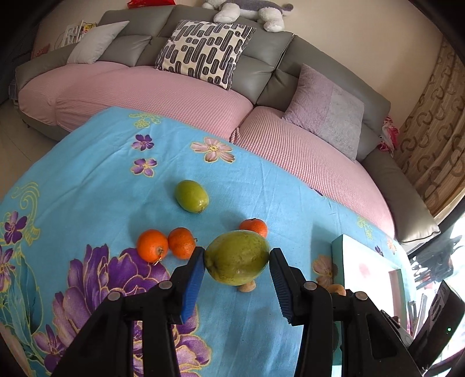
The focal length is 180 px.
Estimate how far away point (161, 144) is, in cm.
28.5
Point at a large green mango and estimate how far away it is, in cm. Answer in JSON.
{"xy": [237, 257], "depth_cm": 10.3}
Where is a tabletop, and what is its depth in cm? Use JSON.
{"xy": [87, 180], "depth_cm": 18.6}
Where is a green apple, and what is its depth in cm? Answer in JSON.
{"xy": [192, 195], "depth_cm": 22.0}
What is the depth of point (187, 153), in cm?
29.6
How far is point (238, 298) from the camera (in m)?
0.184
